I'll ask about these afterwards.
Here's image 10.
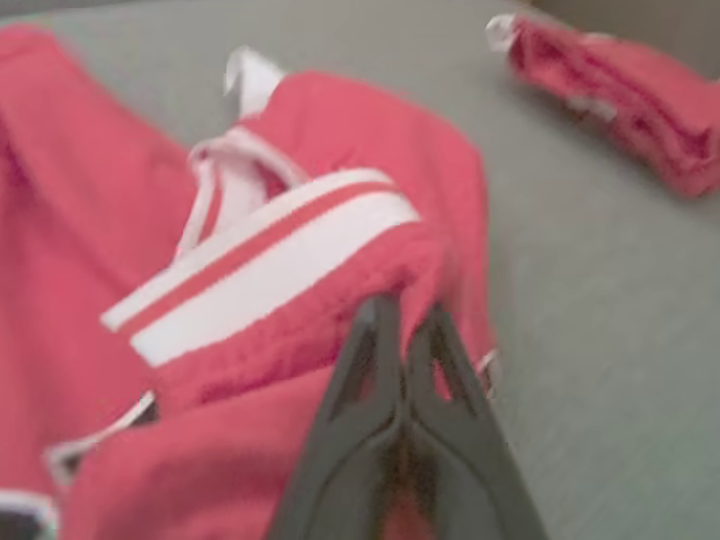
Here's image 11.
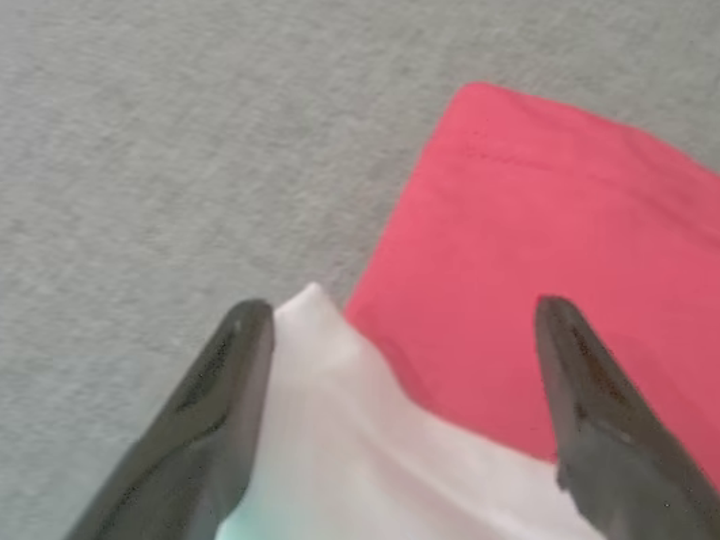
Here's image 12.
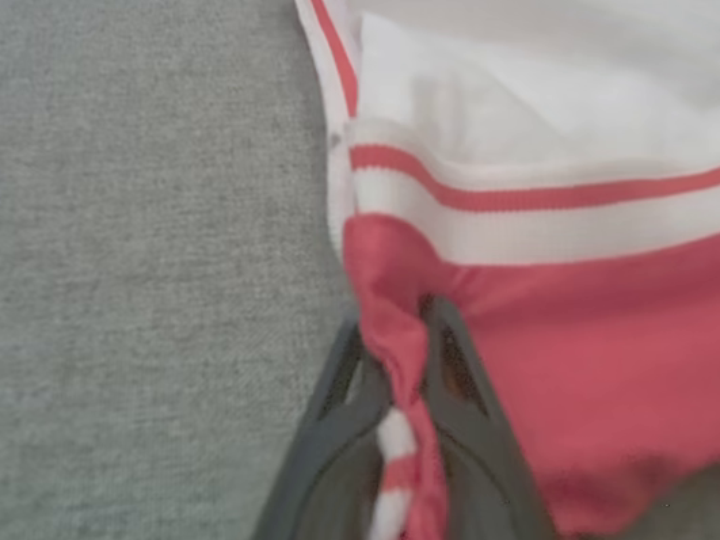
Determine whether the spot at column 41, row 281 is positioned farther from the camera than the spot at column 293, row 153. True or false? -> false
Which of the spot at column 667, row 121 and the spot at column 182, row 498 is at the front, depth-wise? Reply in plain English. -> The spot at column 182, row 498, it seems.
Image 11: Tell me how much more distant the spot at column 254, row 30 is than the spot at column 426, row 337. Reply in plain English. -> It's 5.1 centimeters farther away.
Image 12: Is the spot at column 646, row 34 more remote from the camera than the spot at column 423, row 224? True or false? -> true
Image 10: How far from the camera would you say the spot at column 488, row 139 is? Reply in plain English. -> Around 33.7 centimeters.
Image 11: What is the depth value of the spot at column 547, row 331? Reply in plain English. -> Close to 9.5 centimeters.
